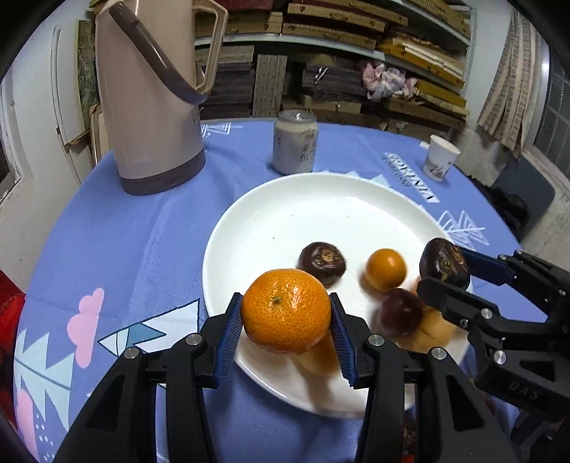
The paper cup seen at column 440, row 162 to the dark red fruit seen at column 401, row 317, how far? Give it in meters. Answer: 0.381
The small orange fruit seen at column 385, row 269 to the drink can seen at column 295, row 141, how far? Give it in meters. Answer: 0.203
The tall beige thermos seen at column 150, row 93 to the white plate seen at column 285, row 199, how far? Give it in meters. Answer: 0.216
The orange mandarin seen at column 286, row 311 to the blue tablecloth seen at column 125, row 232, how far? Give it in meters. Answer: 0.242
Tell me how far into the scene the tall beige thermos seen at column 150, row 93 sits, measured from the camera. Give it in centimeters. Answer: 17.7
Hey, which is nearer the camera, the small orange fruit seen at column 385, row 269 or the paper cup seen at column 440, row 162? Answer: small orange fruit
